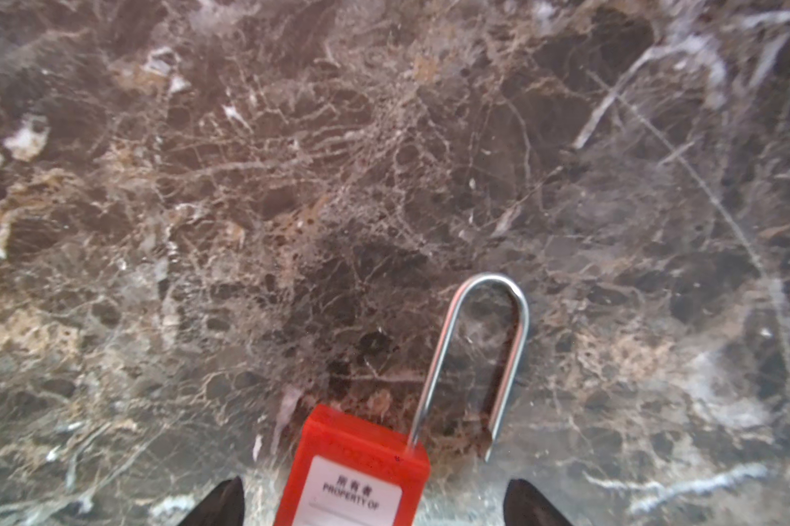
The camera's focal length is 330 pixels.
Query: What lateral offset do the fingertips have to make up to be aligned with the red lock at <348, 512> (mm)?
Result: Estimate: 6 millimetres left.
Query: I'm the arm. In my wrist camera, how far is the red lock at <348, 512> above or below where I'm pointing (mm)?
Result: About 5 millimetres down.
Query: How far is the red lock at <348, 512> from where the picture was taken (mm)?
Result: That's 96 millimetres.
